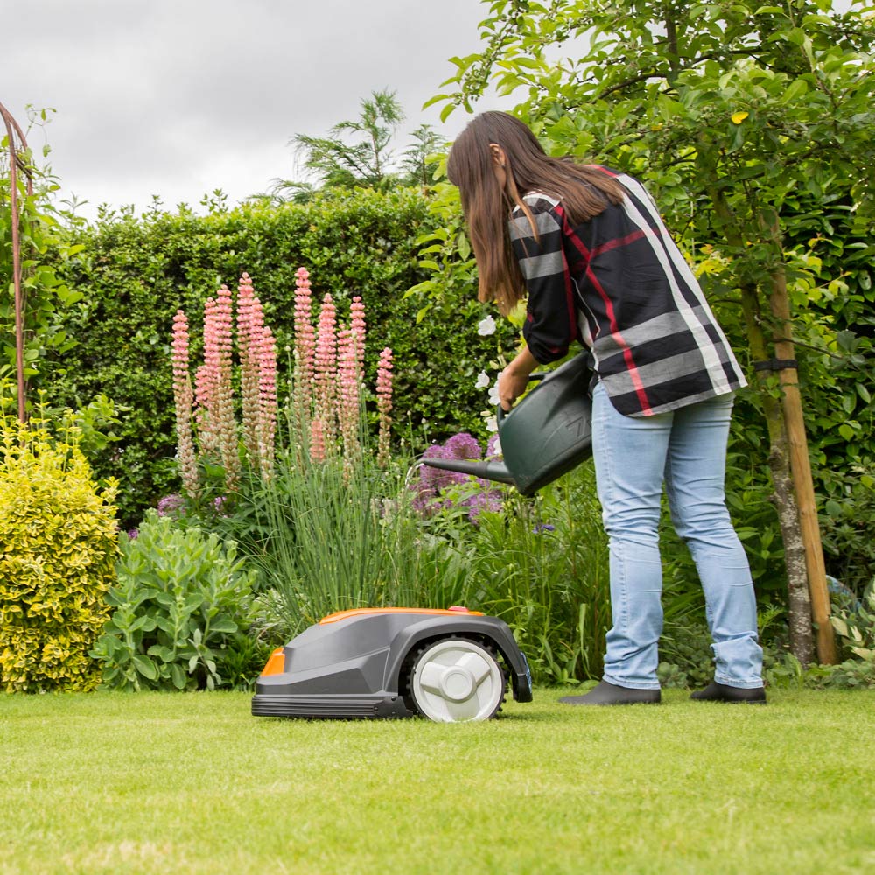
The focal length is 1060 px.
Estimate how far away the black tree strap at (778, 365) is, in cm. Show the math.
Opposite edges: (753, 365), (798, 365)
Actual span ≈ 15.5 cm
Span in the image = 798 − 753 = 45 px
Depth = focal length × actual span / span in the image = 1060 × 15.5 / 45 = 365.1 cm
